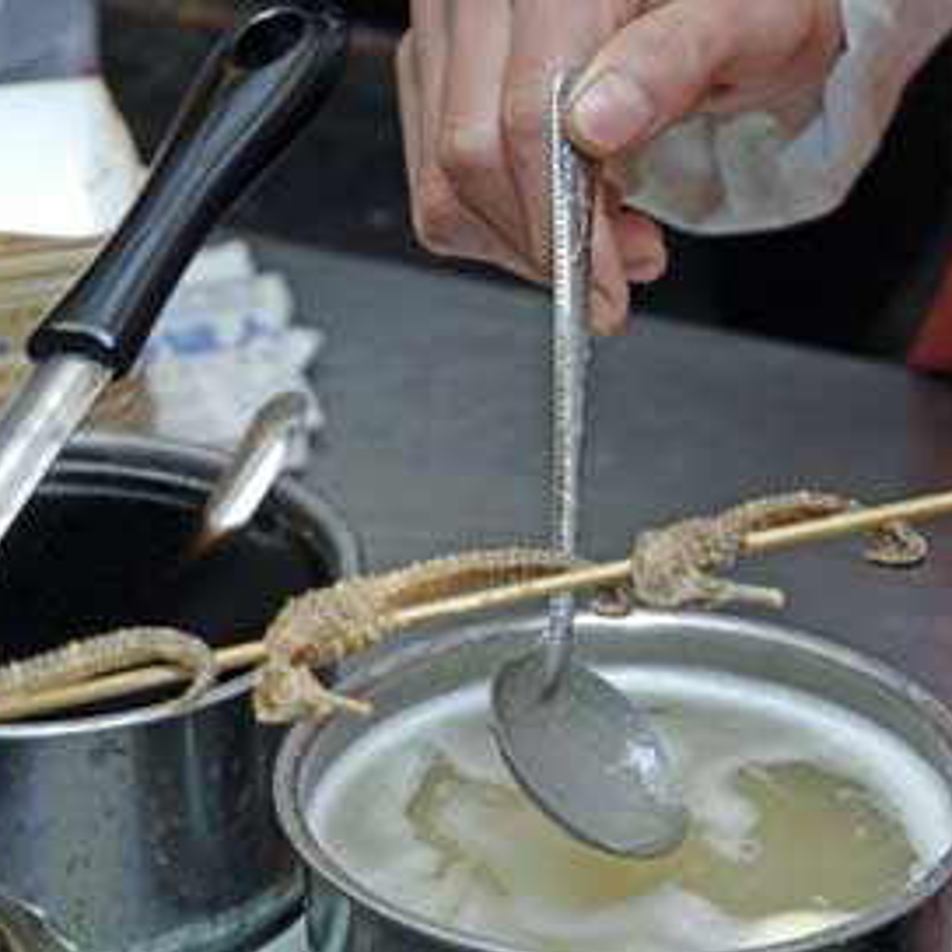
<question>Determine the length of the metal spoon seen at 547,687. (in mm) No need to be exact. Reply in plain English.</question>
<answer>Measured end to end, the metal spoon seen at 547,687 is approximately 174mm.</answer>
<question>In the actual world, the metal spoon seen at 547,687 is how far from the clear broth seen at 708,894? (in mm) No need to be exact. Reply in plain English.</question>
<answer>The 3D distance between the metal spoon seen at 547,687 and the clear broth seen at 708,894 comes to 69mm.</answer>
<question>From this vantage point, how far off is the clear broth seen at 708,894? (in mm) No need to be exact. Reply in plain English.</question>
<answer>In camera coordinates, the clear broth seen at 708,894 has a depth of 910mm.</answer>
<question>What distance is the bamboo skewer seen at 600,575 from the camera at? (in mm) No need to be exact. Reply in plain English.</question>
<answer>Relative to the camera, the bamboo skewer seen at 600,575 sits at a depth of 856mm.</answer>
